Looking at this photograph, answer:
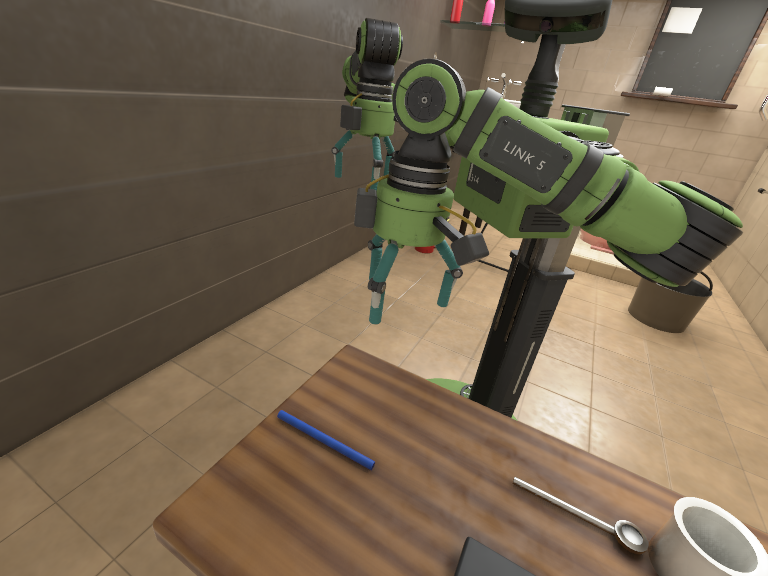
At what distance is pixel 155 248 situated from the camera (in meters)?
1.49

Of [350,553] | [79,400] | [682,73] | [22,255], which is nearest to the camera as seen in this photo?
[350,553]

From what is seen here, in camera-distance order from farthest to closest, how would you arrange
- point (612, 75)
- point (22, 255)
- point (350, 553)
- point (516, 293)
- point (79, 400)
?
point (612, 75), point (79, 400), point (22, 255), point (516, 293), point (350, 553)

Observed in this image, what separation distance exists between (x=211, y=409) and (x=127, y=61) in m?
1.28

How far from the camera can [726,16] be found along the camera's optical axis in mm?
3276

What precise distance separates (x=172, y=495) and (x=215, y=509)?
1.01m

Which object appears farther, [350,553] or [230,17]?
[230,17]

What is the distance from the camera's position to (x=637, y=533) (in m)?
0.46

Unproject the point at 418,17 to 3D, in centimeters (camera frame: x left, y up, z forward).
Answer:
(-25.2, 197.8, 269.8)

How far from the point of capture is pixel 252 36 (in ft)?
5.14

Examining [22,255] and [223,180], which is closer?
[22,255]

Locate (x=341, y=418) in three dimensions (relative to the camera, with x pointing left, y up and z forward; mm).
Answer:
(65, -199, 564)

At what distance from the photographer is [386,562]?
402 mm

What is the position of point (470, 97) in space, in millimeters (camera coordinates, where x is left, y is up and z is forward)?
(-77, 169, 326)

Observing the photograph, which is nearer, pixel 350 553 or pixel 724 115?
pixel 350 553

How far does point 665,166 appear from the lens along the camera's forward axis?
3905 millimetres

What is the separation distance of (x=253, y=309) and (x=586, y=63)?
4198 millimetres

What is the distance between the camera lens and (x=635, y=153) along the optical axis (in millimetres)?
3983

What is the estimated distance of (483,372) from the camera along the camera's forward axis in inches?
47.59

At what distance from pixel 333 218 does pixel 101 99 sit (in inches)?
59.31

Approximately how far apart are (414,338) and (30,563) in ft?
5.41

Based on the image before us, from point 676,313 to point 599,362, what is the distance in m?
0.80

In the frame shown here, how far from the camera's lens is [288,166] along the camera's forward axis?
2.01 meters
